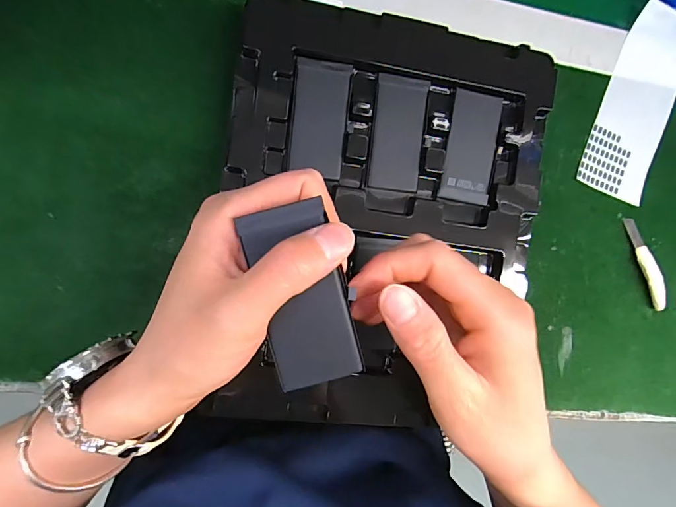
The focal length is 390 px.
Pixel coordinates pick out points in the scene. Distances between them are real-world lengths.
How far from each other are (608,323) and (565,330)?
4.3 cm

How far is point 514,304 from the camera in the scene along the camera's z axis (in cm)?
17.0

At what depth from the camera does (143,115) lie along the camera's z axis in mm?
282

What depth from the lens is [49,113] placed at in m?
0.27

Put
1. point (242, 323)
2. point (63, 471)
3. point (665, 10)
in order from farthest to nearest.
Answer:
1. point (665, 10)
2. point (63, 471)
3. point (242, 323)

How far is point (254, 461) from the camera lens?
23.2 cm

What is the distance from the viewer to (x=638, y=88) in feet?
1.10

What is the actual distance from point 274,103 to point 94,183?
140 millimetres

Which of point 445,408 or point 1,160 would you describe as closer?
point 445,408

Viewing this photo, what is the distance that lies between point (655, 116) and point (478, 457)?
1.129 feet

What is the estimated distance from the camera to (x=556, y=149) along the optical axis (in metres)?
0.34

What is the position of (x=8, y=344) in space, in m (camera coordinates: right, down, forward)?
(-0.226, 0.063, 0.270)

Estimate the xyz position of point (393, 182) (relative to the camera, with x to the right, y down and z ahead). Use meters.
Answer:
(0.038, -0.049, 0.271)

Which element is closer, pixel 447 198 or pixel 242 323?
pixel 242 323

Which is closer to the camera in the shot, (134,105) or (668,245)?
(134,105)

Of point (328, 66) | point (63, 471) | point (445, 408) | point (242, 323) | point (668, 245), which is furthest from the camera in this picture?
point (668, 245)

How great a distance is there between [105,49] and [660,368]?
1.733 feet

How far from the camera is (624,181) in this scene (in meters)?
0.34

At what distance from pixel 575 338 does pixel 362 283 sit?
0.856 ft

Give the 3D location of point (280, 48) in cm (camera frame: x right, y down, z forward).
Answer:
(-3.6, -13.0, 25.0)

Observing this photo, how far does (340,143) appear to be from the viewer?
266 millimetres

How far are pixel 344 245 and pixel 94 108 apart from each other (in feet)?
0.76

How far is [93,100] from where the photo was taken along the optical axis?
0.28m
